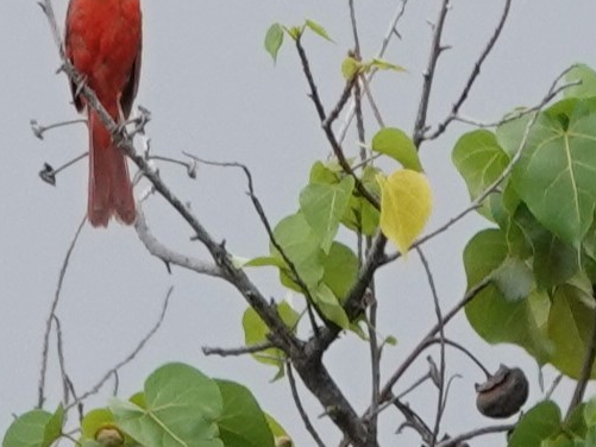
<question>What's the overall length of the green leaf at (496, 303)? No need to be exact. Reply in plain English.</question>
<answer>Along its longest axis, the green leaf at (496, 303) measures 0.1 meters.</answer>
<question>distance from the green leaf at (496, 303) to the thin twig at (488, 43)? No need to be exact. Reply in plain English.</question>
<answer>The direct distance between the green leaf at (496, 303) and the thin twig at (488, 43) works out to 0.2 meters.</answer>
